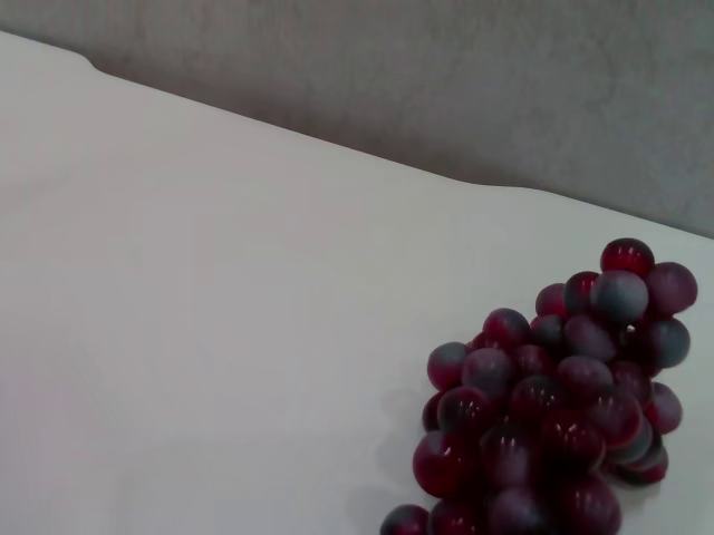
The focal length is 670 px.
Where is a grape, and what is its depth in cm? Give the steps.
Position in the image: (671, 281)
Endpoints: (663, 263), (680, 312)
Apparent span = √((680 − 663)² + (312 − 263)²) = 52 px
Actual span ≈ 1.6 cm
Distance = focal length × actual span / apparent span = 670 × 1.6 / 52 = 20.6 cm
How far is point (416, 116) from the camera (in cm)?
49.9
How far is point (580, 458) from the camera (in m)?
0.178
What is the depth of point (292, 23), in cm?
50.7
